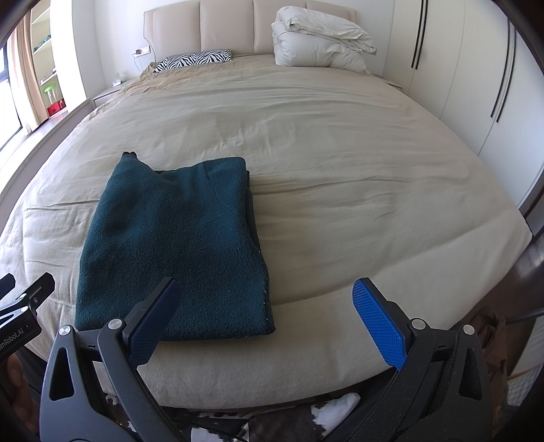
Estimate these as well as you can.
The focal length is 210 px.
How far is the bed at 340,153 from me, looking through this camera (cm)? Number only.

40.4

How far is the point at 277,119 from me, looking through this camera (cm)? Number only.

49.4

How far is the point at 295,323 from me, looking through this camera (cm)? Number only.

19.9

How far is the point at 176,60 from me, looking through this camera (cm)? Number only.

120.1

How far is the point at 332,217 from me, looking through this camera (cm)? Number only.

29.2

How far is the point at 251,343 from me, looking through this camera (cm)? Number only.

18.3

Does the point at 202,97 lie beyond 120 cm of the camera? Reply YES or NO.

NO.

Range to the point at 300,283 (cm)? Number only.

22.8

